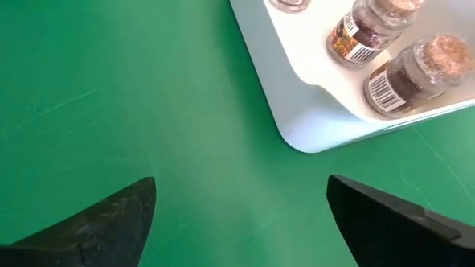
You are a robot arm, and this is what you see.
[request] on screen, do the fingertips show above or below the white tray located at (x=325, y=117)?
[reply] below
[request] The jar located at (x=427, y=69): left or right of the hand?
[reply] right
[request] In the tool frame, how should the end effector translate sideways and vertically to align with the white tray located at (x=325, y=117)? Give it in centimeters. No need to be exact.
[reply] right by 5 cm, then up by 2 cm
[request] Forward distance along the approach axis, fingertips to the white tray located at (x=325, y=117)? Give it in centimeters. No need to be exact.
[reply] approx. 4 cm
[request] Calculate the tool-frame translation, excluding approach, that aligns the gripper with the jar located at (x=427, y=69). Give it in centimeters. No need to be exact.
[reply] right by 12 cm, then up by 4 cm
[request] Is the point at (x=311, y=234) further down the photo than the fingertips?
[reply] yes
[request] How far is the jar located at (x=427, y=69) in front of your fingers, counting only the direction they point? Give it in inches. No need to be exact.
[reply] approx. 3 in
